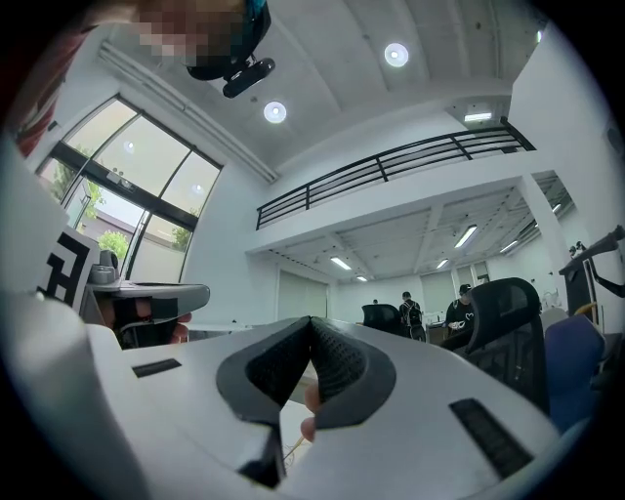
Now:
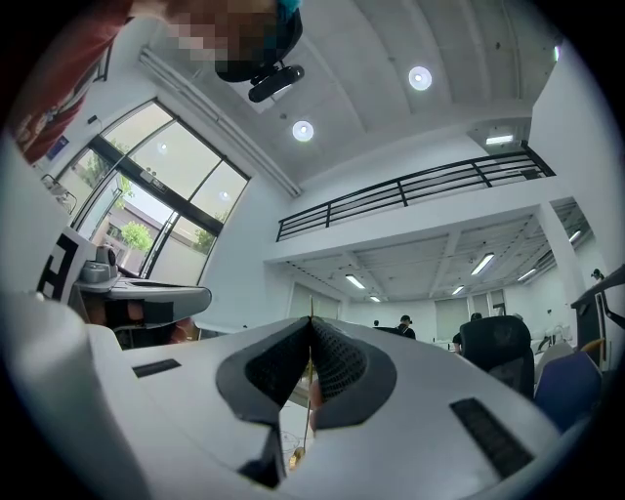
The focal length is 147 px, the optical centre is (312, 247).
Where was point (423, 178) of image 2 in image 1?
[402, 153]
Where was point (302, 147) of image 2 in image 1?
[275, 130]
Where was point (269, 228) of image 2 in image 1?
[247, 217]
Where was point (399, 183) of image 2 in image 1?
[378, 159]
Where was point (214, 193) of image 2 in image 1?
[186, 187]
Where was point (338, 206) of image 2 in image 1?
[317, 187]
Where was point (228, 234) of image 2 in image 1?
[204, 228]
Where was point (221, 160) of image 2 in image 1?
[190, 151]
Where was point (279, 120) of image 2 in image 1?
[250, 104]
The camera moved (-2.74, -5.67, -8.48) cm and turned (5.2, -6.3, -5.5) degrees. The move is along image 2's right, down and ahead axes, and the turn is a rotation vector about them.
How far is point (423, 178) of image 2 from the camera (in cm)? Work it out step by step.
In image 1: (402, 153)
Lens distortion: too large to triangulate
Depth by eye: about 209.2 cm
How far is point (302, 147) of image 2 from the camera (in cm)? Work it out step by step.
In image 1: (275, 130)
Lens distortion: too large to triangulate
Depth by eye: about 388.5 cm
